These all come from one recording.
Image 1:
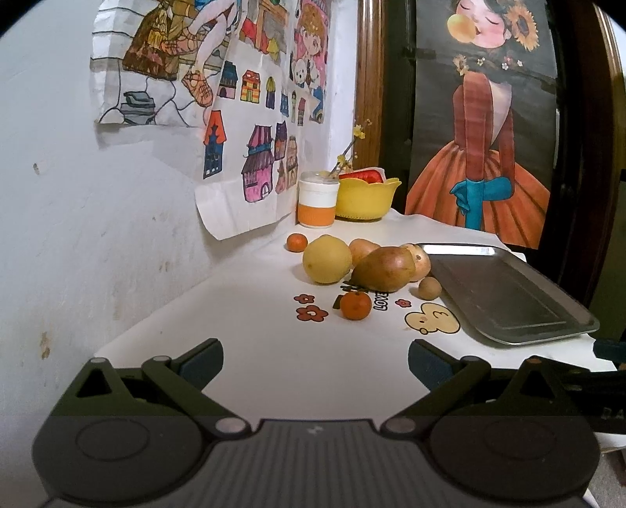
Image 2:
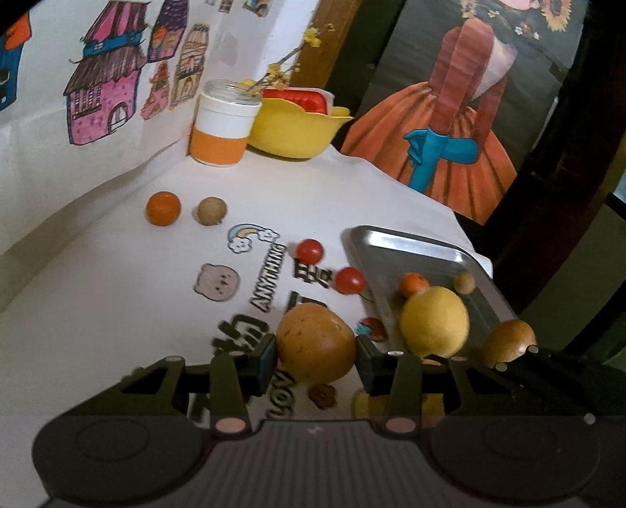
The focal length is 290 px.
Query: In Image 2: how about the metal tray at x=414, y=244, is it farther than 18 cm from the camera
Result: Yep
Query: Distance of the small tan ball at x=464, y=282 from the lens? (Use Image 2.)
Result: 30.4 cm, roughly.
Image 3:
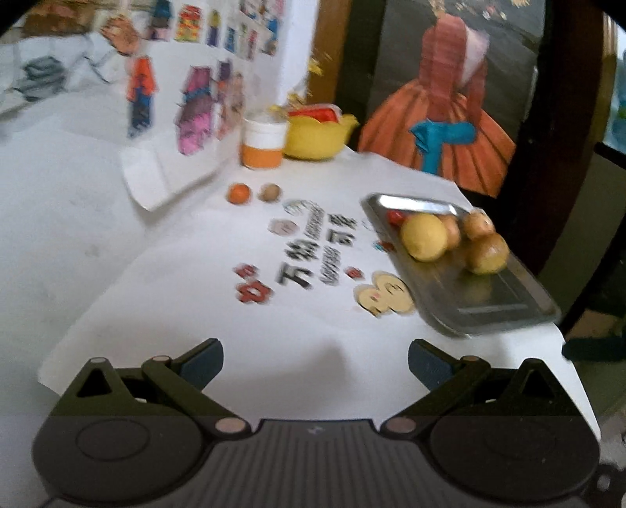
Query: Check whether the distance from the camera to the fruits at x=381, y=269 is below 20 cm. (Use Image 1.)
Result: Nope
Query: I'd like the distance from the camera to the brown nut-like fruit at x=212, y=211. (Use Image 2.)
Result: About 24.4 cm from the camera.
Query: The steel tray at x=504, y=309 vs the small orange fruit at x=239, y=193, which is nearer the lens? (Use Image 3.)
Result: The steel tray is closest.
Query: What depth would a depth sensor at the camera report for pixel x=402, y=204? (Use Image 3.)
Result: Close to 46.2 cm.
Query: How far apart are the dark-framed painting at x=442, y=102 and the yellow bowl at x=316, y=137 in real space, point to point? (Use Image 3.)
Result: 58.8 cm
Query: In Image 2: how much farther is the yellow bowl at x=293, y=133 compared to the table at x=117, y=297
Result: My estimate is 23.4 cm.
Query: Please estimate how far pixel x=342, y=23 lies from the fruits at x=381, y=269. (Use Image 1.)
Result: roughly 79.7 cm
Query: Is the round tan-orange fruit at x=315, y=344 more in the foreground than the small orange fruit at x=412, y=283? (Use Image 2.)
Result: Yep
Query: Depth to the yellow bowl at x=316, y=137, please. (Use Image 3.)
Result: It's about 53.5 cm away.
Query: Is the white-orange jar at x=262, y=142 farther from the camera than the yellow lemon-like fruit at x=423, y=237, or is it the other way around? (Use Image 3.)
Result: The white-orange jar is further away.
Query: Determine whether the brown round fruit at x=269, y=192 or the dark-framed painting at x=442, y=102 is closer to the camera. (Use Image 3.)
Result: Going with the brown round fruit.
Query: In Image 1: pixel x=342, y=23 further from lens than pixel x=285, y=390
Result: Yep
